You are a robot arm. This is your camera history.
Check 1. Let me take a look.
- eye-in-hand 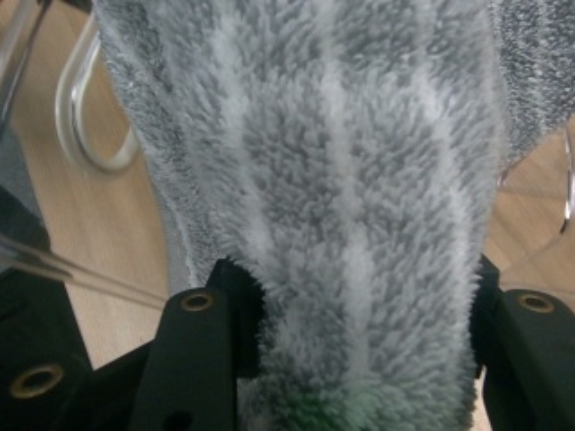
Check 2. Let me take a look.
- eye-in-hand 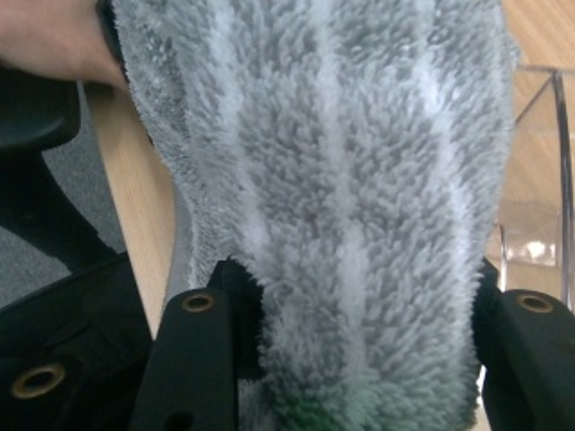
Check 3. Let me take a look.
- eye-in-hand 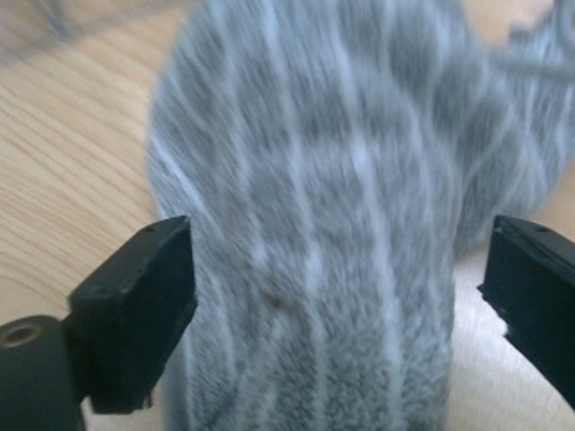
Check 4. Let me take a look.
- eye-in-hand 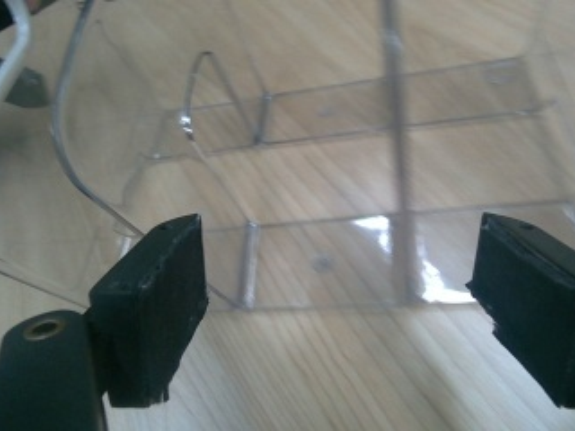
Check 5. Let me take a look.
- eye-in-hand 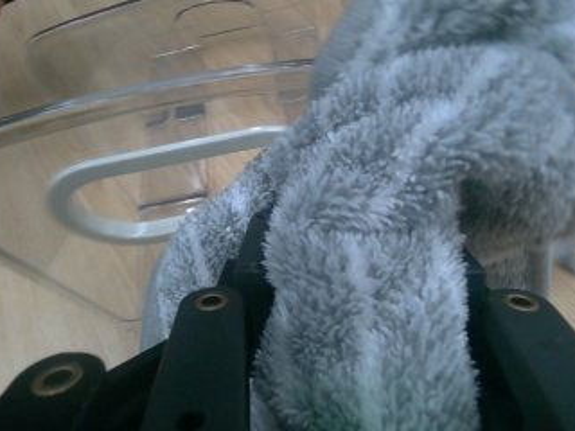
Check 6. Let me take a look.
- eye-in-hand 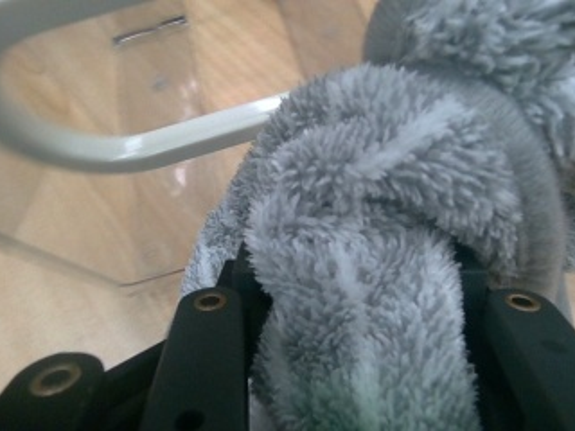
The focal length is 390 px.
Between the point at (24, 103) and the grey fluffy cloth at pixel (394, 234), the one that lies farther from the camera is the point at (24, 103).
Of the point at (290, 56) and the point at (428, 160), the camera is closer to the point at (428, 160).
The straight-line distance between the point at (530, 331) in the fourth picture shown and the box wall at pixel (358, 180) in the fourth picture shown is 5.5 in.
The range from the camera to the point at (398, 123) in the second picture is 2.5 in.
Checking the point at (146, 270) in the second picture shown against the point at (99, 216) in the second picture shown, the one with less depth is the point at (146, 270) in the second picture shown.
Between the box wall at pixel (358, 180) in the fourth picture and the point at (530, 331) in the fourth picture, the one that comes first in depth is the point at (530, 331) in the fourth picture.
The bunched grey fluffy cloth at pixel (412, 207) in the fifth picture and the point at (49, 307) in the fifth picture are 9.1 in apart.
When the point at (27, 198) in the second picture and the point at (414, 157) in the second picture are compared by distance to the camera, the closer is the point at (414, 157) in the second picture.
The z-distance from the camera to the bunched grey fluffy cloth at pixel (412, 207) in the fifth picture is 2.9 in.
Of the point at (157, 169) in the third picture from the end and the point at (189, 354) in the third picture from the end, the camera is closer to the point at (189, 354) in the third picture from the end.
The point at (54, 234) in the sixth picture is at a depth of 7.7 in.
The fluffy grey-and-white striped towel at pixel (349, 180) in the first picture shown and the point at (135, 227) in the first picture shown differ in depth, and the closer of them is the fluffy grey-and-white striped towel at pixel (349, 180) in the first picture shown.
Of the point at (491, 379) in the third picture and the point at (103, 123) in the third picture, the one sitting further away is the point at (103, 123) in the third picture.
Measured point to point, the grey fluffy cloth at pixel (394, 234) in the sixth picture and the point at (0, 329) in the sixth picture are 7.5 in apart.
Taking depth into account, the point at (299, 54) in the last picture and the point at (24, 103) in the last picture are 6.4 in apart.
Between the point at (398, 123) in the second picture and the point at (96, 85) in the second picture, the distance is 12.9 in.
